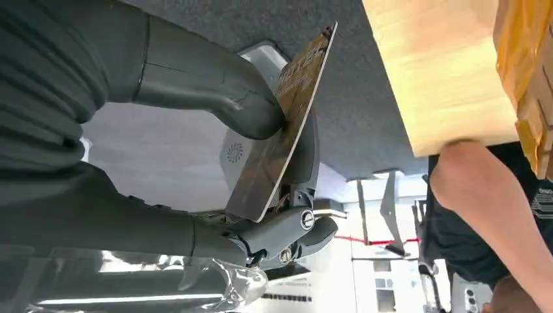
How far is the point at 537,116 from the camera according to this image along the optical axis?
197mm

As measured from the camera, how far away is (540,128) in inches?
7.80

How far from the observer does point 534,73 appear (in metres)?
0.181

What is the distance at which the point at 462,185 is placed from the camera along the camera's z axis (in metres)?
0.456

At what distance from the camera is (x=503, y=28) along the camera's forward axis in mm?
211

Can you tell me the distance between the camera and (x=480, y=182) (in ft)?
1.433

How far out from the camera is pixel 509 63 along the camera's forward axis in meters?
0.209

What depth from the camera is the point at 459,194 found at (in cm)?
46.0
